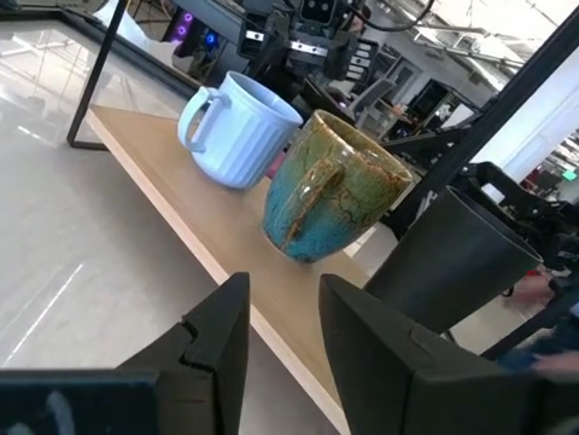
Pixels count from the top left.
| the mug at pixel (251, 122) separation from fingertips | 10.1in |
